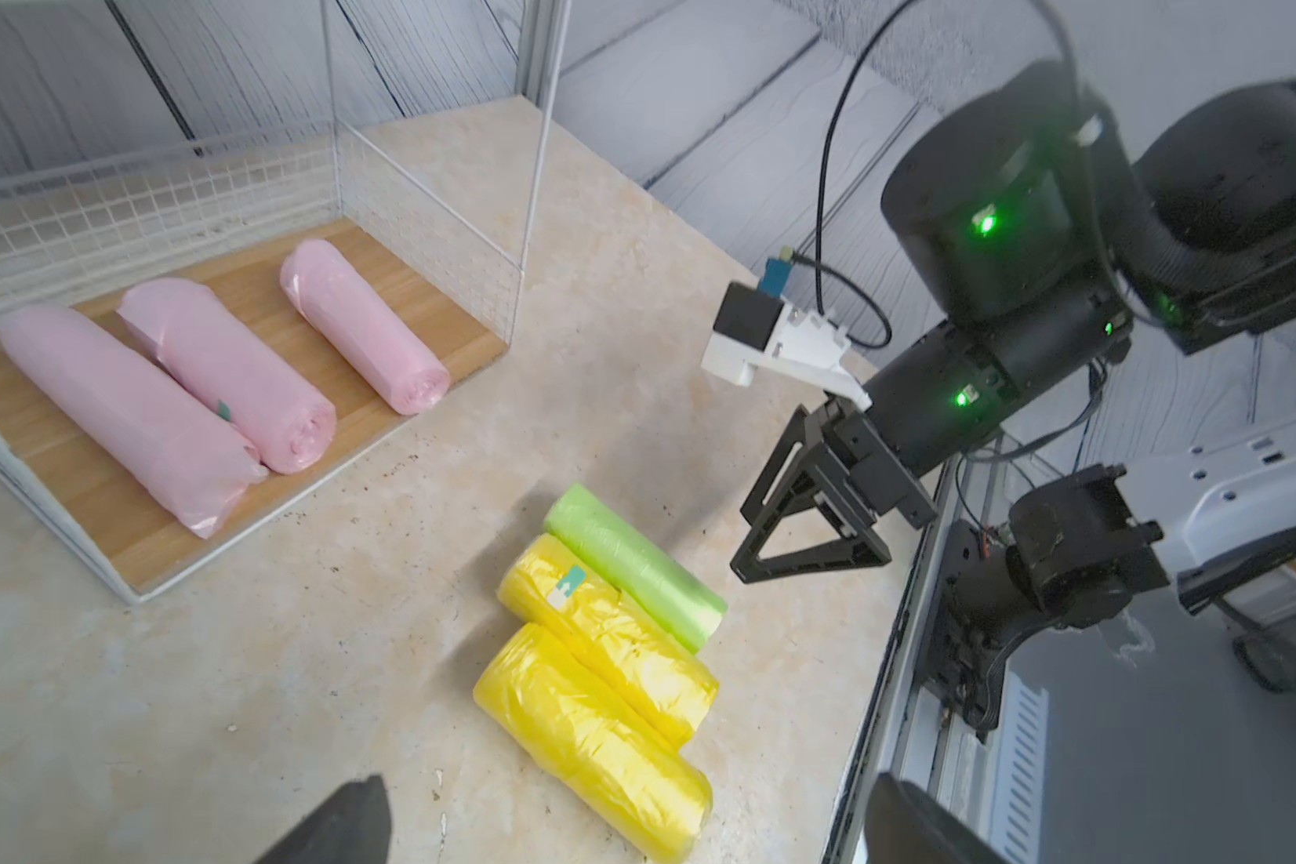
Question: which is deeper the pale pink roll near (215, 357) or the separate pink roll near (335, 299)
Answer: the separate pink roll

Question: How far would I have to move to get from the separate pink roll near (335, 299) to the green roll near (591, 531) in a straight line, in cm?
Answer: 22.8 centimeters

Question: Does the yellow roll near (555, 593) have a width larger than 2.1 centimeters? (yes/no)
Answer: yes

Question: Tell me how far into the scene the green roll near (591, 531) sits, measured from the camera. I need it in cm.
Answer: 33.2 centimeters

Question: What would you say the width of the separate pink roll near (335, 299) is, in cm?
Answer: 4.3 centimeters

